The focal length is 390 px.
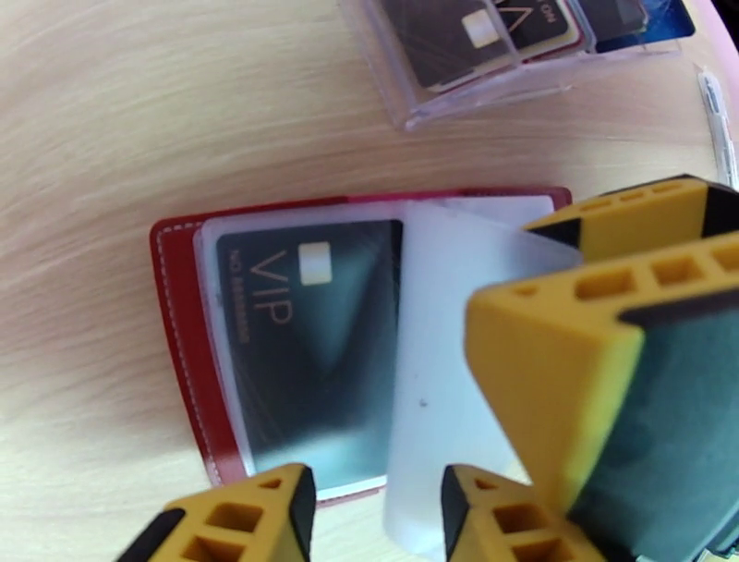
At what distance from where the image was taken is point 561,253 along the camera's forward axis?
3.62 inches

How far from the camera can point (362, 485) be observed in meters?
0.122

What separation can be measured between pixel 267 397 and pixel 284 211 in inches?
2.10

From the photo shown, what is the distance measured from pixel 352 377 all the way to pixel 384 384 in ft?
0.035

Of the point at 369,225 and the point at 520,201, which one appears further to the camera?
the point at 520,201

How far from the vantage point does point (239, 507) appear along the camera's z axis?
0.224 feet

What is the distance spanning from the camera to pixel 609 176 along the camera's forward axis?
16.3cm

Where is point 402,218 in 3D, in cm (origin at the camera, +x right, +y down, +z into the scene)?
(0.9, -2.0, 11.3)

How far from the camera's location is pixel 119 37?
83mm

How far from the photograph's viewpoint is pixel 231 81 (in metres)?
0.100

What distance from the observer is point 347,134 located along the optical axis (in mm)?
116

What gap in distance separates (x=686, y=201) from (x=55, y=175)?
0.179 meters

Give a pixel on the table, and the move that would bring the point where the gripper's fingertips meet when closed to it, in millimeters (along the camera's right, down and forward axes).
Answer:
[139,111], offset (-73, -102, 1)

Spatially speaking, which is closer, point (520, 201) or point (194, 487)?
point (194, 487)

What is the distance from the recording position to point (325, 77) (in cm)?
11.0

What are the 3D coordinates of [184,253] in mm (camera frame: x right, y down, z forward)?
(-51, -9, 97)

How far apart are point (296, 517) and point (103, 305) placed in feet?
0.266

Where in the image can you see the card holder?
(180, 315)
